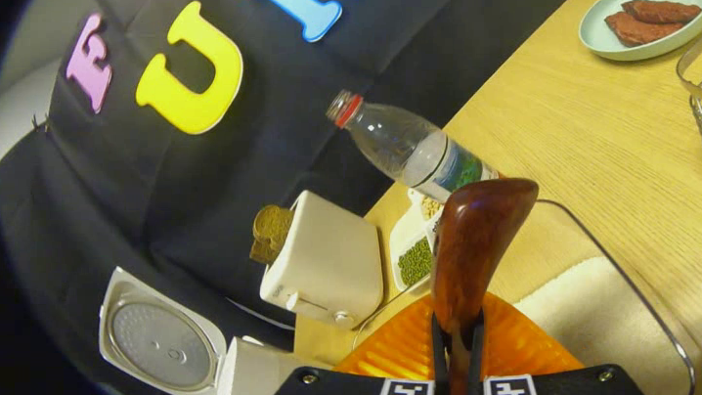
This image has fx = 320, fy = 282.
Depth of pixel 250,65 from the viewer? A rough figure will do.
66 centimetres.
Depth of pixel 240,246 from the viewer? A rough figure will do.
94 centimetres.
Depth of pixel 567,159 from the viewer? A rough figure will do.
27 centimetres.
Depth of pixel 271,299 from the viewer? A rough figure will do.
43 centimetres.
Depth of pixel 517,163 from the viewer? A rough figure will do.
35 centimetres.
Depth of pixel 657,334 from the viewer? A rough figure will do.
11 centimetres.
